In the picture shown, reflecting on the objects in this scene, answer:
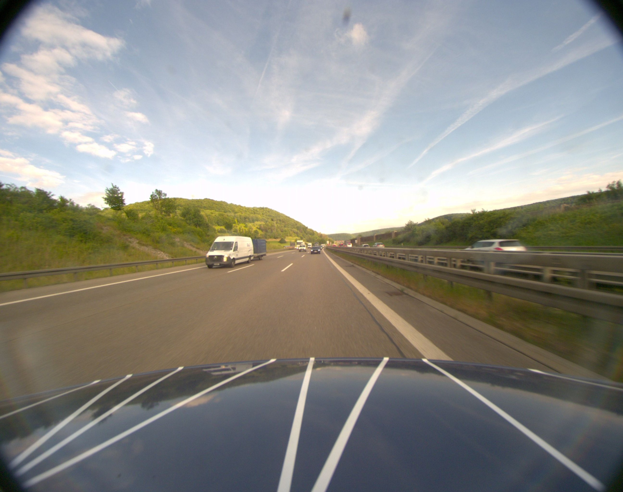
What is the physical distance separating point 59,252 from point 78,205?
1119cm

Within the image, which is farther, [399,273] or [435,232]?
[435,232]

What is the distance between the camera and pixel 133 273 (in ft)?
55.5

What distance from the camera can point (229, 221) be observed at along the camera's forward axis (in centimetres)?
6431

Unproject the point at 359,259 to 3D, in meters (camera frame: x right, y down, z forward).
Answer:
(3.51, 0.84, 16.54)

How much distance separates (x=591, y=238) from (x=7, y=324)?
118ft

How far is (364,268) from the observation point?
13.5 meters

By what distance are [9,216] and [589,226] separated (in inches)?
2043

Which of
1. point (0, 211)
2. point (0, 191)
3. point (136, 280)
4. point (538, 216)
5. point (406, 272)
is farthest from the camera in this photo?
point (538, 216)

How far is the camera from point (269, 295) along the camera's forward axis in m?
7.55

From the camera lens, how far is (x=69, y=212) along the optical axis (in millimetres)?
20104

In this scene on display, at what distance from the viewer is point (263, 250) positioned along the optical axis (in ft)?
88.2

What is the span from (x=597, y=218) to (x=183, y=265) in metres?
40.8

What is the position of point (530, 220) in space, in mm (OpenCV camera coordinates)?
(28437, -3601, 28545)

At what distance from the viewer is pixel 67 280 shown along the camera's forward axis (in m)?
13.7

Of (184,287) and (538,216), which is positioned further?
(538,216)

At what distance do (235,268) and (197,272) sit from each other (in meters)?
2.83

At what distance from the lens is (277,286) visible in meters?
9.24

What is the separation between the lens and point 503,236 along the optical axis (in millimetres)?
29644

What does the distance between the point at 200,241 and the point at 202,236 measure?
2.59m

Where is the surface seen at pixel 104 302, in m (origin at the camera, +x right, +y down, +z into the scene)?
(-6.84, 1.77, 7.19)

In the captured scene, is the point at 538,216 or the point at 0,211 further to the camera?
the point at 538,216

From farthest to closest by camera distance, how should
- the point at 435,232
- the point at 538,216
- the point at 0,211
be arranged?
the point at 435,232 > the point at 538,216 > the point at 0,211
